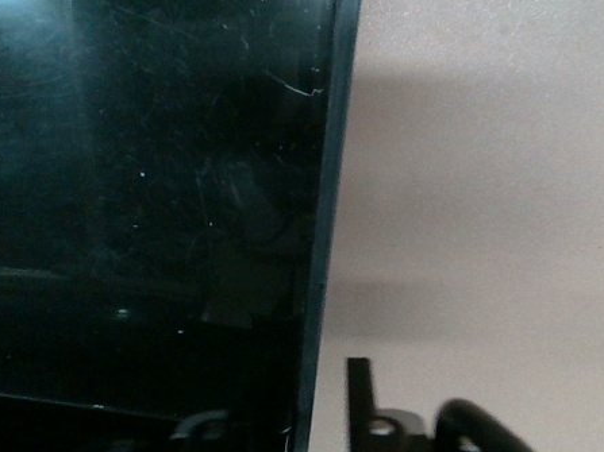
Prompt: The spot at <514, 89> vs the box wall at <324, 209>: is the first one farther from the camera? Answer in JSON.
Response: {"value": true}

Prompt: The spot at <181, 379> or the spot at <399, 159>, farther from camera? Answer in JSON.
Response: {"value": "spot at <181, 379>"}

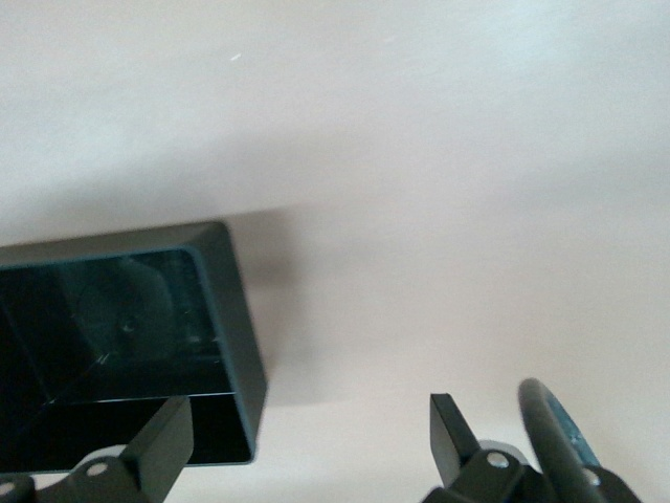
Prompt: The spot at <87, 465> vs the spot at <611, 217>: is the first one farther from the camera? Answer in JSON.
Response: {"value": false}

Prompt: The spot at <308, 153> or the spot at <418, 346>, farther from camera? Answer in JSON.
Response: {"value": "spot at <418, 346>"}

